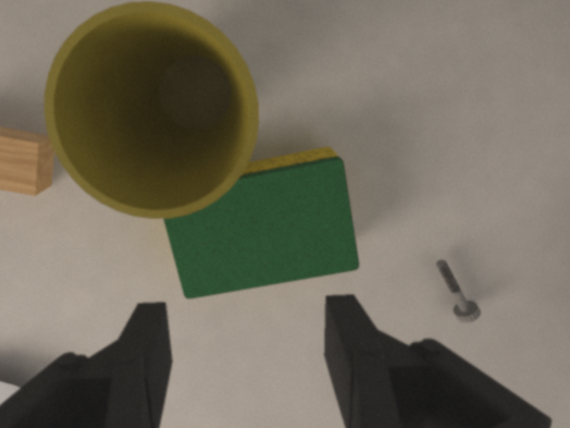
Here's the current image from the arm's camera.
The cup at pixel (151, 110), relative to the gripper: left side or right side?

left

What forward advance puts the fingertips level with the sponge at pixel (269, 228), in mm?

roughly 89 millimeters

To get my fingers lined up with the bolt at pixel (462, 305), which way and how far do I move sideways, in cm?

13.2 centimeters right

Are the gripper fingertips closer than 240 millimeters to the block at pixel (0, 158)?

yes

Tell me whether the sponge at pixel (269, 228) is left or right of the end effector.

right

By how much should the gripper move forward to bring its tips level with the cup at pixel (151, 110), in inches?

roughly 4.1 inches

